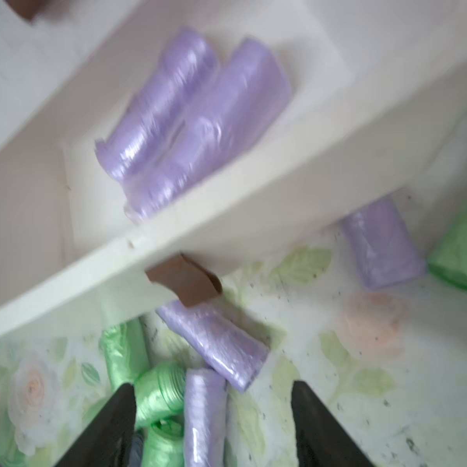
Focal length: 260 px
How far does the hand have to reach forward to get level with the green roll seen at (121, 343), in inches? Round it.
5
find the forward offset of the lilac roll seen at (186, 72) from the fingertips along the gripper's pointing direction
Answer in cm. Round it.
12
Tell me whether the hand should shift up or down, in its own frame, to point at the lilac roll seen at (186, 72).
up
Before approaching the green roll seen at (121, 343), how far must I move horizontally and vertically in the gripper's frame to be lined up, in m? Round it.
left: 0.09; down: 0.10
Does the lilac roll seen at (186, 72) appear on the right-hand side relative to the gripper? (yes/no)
no
